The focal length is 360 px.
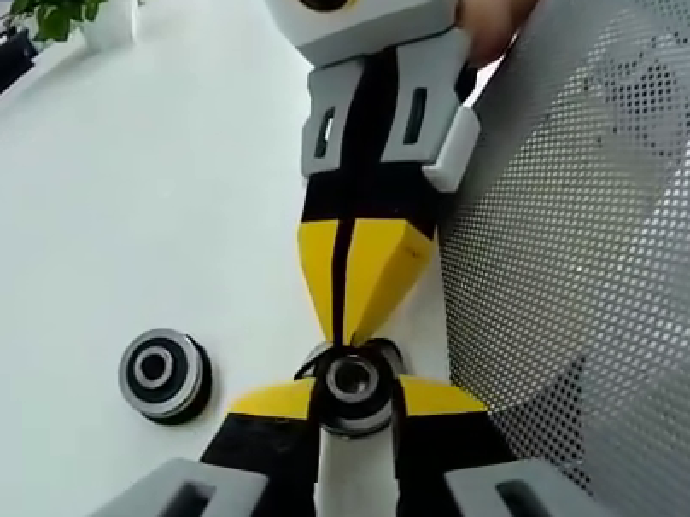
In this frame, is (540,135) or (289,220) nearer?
(540,135)

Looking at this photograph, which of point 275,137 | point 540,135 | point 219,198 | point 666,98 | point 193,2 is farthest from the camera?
point 193,2

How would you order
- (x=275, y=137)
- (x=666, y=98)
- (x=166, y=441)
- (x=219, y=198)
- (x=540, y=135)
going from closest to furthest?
(x=666, y=98) < (x=166, y=441) < (x=540, y=135) < (x=219, y=198) < (x=275, y=137)

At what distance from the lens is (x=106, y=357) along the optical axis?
0.159 meters

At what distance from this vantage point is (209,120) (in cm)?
29.5

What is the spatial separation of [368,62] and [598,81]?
0.378 feet

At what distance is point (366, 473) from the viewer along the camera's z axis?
12.7cm

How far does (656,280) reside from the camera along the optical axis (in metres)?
0.099

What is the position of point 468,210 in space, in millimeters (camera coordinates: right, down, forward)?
(75, -28, 210)

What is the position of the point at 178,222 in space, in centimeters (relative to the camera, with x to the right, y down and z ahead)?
(-10.8, -2.1, 21.7)

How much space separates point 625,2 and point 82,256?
353 mm

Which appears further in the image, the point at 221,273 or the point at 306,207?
the point at 221,273

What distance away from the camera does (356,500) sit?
0.120 m

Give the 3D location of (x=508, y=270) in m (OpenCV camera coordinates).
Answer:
(0.082, 0.008, 0.171)

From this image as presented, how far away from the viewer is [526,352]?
0.146 m

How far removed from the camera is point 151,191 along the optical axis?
0.778 feet

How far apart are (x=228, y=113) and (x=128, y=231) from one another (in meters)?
0.148

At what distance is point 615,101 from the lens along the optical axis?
0.120 meters

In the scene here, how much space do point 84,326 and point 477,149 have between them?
0.267 metres

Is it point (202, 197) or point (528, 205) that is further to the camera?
point (202, 197)

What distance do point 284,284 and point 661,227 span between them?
176 millimetres

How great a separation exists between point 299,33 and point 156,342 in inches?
5.84

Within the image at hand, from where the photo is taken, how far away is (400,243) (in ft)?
0.400
